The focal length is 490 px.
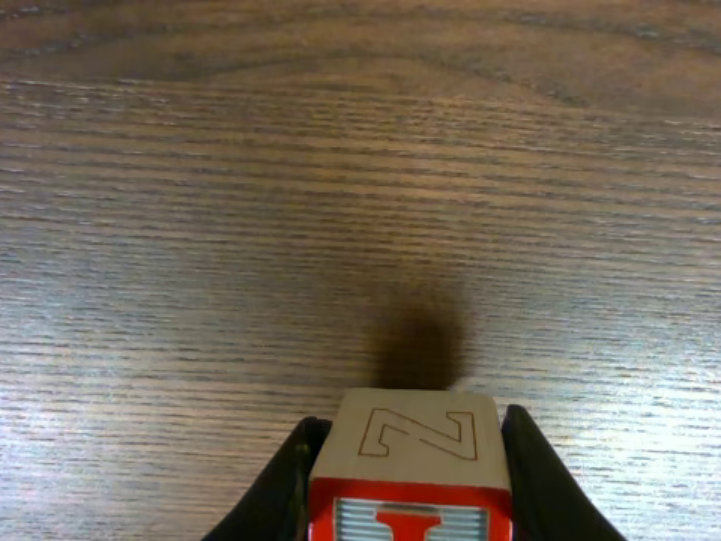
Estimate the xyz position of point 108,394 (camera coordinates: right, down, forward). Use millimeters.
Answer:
(-57, 28, 116)

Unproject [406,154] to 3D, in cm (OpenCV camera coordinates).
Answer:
(0.9, -2.3, 9.6)

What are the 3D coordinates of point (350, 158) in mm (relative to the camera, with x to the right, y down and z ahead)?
(-2, -22, 97)

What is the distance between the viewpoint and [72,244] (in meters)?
0.106

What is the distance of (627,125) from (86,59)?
0.339 ft

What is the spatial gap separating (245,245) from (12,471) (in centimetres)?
8.3

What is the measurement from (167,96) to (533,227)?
0.250ft

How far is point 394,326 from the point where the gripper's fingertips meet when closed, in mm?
24

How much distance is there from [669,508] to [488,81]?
0.112 m

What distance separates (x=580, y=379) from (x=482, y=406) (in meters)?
0.031

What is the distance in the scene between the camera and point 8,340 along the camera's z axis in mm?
114

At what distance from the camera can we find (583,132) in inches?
3.61

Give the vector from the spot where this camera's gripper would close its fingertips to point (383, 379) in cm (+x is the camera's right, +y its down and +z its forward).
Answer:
(-0.2, -0.9, 1.5)

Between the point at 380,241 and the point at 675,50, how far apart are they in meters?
0.067

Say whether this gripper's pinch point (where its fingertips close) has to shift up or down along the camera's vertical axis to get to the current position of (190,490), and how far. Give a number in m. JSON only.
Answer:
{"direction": "down", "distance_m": 0.020}

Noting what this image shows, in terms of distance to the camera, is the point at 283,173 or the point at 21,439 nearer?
the point at 283,173

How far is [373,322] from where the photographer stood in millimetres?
106

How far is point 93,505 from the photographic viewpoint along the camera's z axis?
0.126m

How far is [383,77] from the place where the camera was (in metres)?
0.092

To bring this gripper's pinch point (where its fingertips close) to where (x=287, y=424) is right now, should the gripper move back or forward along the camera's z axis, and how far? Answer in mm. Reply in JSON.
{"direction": "forward", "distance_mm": 20}

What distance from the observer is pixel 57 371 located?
115mm

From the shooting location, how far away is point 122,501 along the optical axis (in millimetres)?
125

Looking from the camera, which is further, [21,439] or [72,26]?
[21,439]

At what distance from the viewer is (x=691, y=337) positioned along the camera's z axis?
10.2cm
